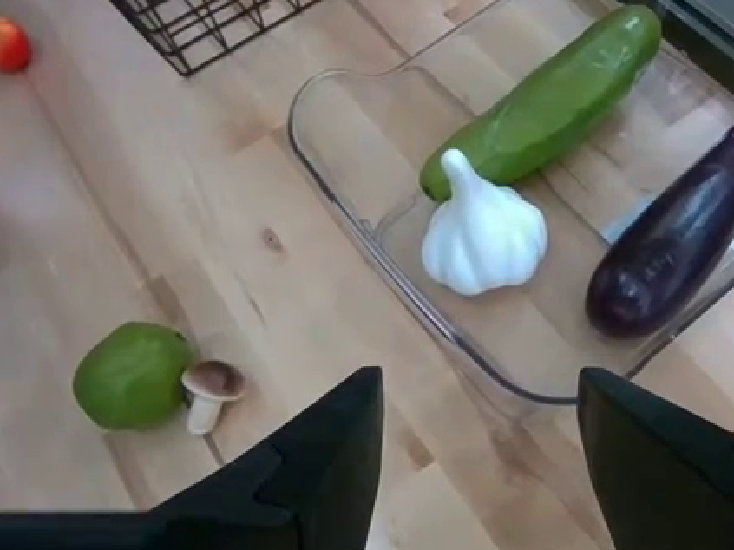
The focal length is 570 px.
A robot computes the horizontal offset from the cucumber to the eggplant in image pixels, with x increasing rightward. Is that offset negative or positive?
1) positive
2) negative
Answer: 1) positive
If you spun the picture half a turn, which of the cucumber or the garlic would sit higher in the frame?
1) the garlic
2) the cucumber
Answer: 1) the garlic
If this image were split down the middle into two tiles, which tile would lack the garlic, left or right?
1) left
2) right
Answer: 1) left
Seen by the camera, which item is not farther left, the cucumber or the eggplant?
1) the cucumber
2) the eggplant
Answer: 2) the eggplant
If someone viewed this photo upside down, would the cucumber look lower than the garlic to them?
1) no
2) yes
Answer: 2) yes
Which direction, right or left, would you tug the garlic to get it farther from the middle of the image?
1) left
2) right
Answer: 2) right
